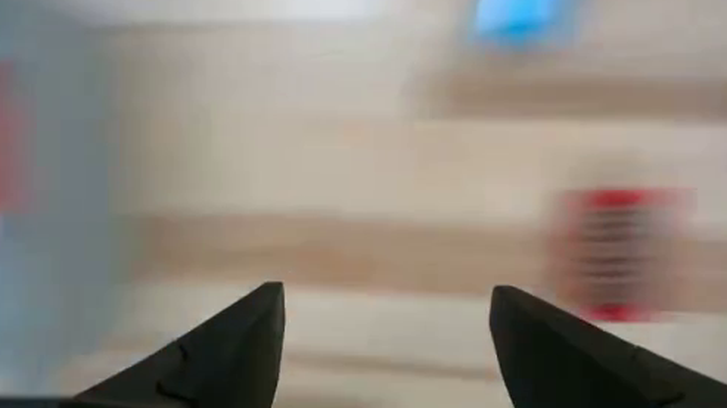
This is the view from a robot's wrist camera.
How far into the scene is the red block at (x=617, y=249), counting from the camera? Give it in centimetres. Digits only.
24
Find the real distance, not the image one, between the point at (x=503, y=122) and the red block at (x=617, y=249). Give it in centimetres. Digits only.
8
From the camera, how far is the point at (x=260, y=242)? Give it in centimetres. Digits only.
25
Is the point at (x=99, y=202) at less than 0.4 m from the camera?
Yes.
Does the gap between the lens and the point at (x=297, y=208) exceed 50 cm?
No.
